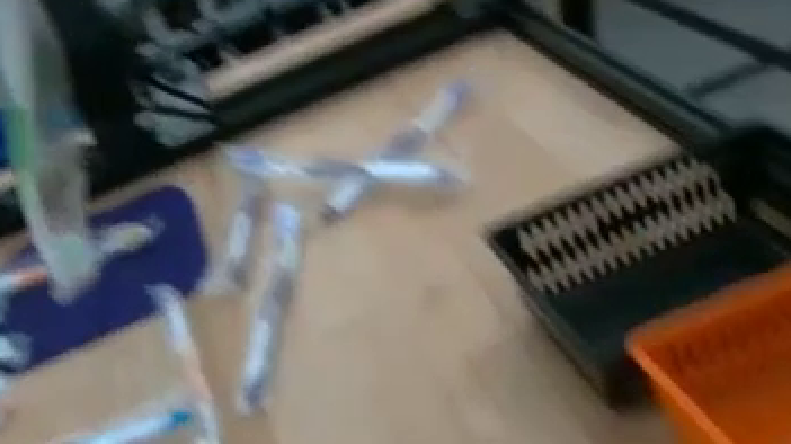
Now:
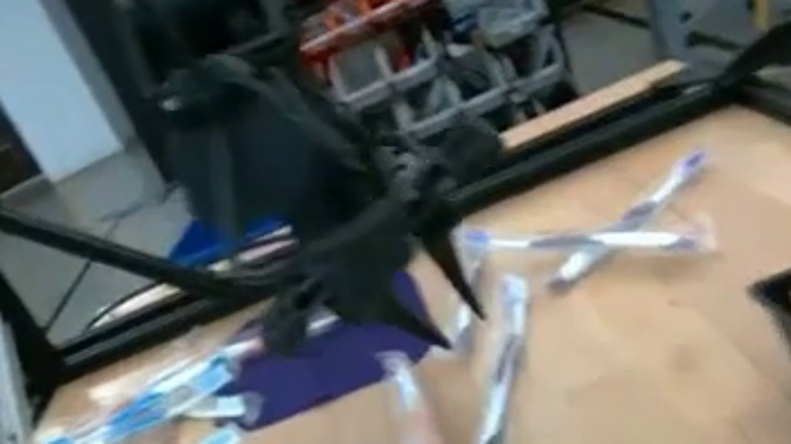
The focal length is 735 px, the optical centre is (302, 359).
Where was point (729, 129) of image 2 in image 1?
[492, 54]
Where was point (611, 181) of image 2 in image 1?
[386, 103]
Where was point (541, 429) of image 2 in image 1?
[303, 370]
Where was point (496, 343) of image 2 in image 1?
[267, 278]
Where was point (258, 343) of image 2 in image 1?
[25, 276]
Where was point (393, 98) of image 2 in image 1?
out of view
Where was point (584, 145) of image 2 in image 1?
[363, 63]
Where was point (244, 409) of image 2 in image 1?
[12, 351]
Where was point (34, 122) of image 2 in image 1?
out of view
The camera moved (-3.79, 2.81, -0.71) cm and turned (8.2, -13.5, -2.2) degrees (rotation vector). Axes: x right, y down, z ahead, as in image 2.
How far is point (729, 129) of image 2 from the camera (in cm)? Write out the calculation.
In image 1: (492, 54)
Lens distortion: small
Corrected for the turn = (492, 54) rotated by (-8.2, 13.5, 2.2) degrees = (688, 160)
Parallax in x = 688 - 729 = -41 px
Pixels from centre = 688 - 302 = 386 px
Depth = (focal length * move right - pixels from centre * move ahead) / parallax = (735 * (-3.79) - 386 * (-0.71)) / (-41) = (-2785.65 - (-274.06)) / (-41) = -2511.59 / (-41) = 61.3 cm
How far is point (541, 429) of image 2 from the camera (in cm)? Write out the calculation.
In image 1: (303, 370)
Lens distortion: small
Corrected for the turn = (303, 370) rotated by (-8.2, 13.5, 2.2) degrees = (478, 482)
Parallax in x = 478 - 541 = -63 px
Pixels from centre = 478 - 302 = 176 px
Depth = (focal length * move right - pixels from centre * move ahead) / parallax = (735 * (-3.79) - 176 * (-0.71)) / (-63) = (-2785.65 - (-124.96)) / (-63) = -2660.69 / (-63) = 42.2 cm
